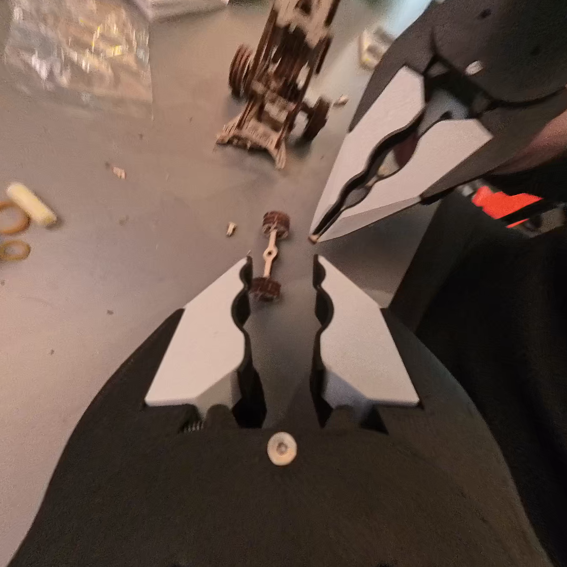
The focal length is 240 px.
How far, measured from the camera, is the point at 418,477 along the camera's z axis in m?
0.045

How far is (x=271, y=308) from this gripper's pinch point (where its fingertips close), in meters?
0.049

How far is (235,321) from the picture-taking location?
3.52 inches

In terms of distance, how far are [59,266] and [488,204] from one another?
187.3 centimetres

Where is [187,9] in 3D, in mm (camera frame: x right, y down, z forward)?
(-90, -259, 225)

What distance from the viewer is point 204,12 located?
23.5cm

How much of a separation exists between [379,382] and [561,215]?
111.13 inches

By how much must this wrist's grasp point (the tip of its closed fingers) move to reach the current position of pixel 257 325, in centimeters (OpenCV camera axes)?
(-2.0, 4.7, 2.7)

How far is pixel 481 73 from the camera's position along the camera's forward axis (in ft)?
0.385

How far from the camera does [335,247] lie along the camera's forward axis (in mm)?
219

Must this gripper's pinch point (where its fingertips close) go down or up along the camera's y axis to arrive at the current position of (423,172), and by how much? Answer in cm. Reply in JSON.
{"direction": "up", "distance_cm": 4.7}

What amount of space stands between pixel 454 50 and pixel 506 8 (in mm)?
23

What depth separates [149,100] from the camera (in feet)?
0.628

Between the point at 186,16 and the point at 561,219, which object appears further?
the point at 561,219

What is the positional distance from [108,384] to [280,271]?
142mm

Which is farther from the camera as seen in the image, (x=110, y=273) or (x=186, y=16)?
(x=186, y=16)

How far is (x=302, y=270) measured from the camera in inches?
7.96

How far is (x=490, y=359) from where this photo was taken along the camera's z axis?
178 millimetres

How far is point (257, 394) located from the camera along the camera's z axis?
167 millimetres

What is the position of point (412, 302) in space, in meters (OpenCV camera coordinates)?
(0.125, 0.018, 0.231)

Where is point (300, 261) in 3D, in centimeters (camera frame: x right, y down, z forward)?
(1.4, -1.9, 20.4)

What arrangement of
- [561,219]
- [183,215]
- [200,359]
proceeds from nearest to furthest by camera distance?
[200,359] < [183,215] < [561,219]

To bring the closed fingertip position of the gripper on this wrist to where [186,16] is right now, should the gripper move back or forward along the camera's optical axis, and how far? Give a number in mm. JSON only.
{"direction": "forward", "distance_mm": 74}

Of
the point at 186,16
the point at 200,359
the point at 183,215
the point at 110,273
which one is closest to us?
the point at 200,359

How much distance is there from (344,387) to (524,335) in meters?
0.183

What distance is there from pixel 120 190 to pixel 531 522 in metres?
0.324

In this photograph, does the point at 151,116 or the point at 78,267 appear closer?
the point at 78,267
